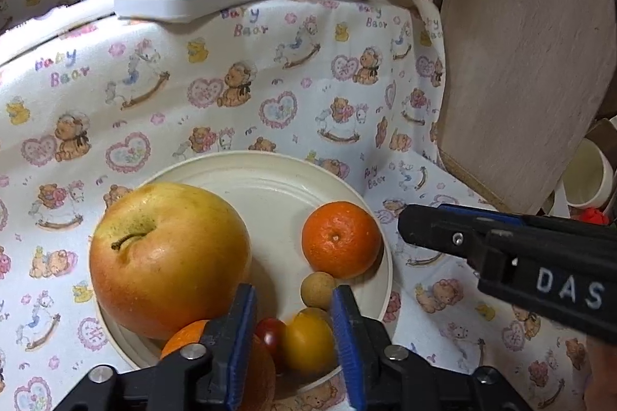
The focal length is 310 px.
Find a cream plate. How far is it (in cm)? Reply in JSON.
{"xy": [273, 199], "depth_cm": 24.8}
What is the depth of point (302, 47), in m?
0.235
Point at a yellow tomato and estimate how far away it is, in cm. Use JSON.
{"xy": [308, 341], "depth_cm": 13.8}
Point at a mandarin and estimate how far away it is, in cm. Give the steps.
Position in the image: (341, 239)
Edges: (322, 206), (360, 275)
Size in the image = √((360 - 322)² + (275 - 206)²) = 79 px
Actual size ≈ 5.0 cm
Distance = focal length · actual size / size in the image = 310 · 5.0 / 79 = 19.6 cm
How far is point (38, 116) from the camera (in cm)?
14.7
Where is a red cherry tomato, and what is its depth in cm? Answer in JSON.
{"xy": [270, 336], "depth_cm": 14.4}
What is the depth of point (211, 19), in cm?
17.9
